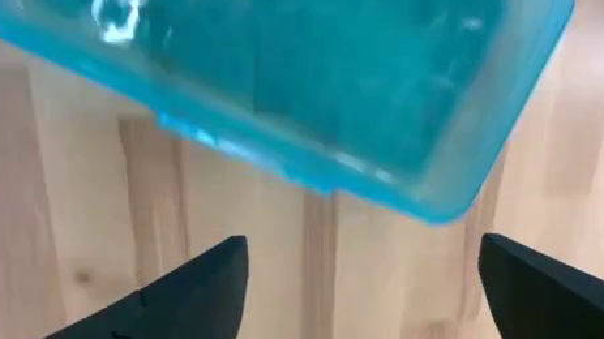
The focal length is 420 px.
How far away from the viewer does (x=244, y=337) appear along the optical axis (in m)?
0.230

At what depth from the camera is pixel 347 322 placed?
0.798ft

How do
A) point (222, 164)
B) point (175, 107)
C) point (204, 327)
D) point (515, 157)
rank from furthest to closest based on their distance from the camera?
point (515, 157), point (222, 164), point (175, 107), point (204, 327)

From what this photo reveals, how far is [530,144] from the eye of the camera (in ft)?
0.801

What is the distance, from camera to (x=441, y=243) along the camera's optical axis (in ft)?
0.807

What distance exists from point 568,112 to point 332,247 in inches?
6.46

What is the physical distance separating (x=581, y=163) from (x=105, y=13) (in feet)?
0.899

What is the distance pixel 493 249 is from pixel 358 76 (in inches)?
5.09

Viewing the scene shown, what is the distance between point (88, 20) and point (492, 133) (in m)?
0.187

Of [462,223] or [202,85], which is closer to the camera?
[202,85]

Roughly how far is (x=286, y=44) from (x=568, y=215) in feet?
0.699

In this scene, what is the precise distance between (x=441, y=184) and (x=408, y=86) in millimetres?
54

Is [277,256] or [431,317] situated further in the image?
[431,317]

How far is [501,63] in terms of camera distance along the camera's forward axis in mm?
215

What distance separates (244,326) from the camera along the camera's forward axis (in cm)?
22.9

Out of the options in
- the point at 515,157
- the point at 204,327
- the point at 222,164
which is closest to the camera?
the point at 204,327

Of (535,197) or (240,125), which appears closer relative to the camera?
(240,125)

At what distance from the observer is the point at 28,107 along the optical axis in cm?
18.1

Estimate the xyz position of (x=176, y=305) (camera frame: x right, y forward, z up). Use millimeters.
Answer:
(-20, 69, -22)

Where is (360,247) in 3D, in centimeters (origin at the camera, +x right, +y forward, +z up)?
(3.3, 23.3, -4.3)

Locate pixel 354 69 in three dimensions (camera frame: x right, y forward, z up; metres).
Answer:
(0.026, 0.207, 0.048)

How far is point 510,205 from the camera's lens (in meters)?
0.252

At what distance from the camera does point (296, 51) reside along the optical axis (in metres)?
0.198
